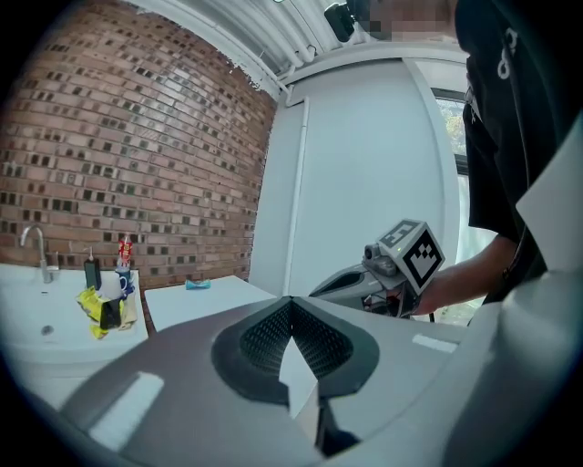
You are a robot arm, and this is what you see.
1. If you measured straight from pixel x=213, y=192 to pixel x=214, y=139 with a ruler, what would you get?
374mm
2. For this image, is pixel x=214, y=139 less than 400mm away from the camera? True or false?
false
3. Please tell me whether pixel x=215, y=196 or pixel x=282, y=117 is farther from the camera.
pixel x=282, y=117
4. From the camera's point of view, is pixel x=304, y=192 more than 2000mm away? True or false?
false
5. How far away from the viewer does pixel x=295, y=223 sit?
962mm
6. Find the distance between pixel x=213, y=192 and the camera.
834mm
